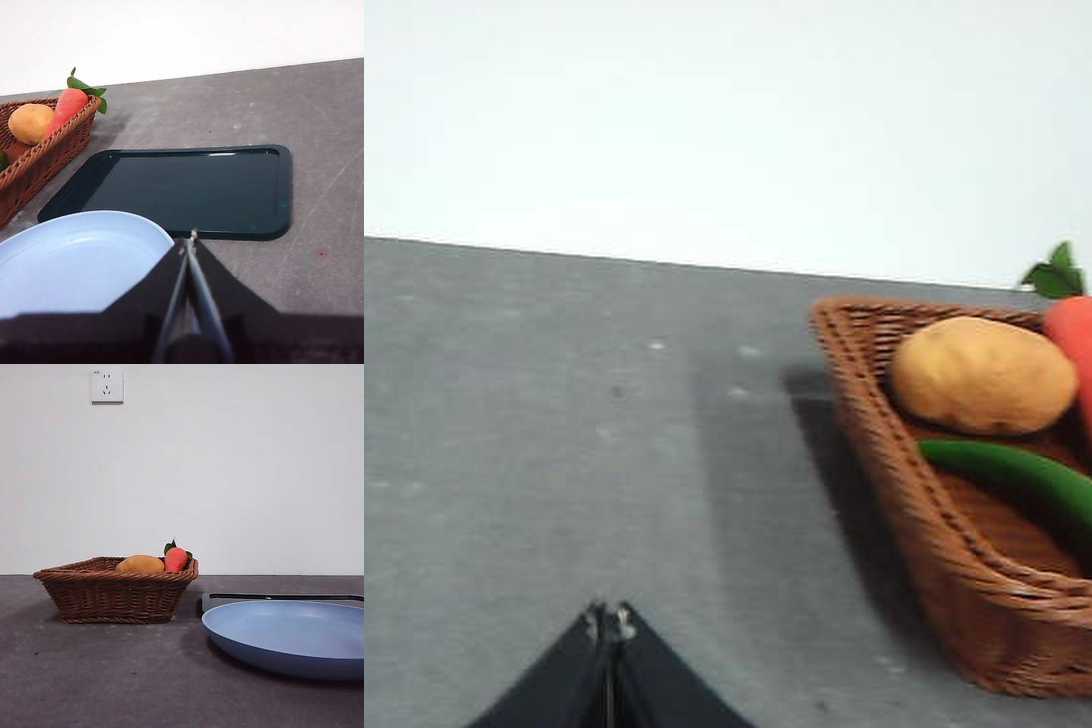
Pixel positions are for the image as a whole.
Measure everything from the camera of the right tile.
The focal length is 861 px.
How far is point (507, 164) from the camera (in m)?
0.728
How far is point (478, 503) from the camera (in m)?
0.401
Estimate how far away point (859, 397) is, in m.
0.390
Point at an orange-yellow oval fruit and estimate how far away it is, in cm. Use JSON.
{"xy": [980, 373], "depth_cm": 45.3}
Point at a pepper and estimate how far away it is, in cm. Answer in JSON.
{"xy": [1072, 503], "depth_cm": 37.7}
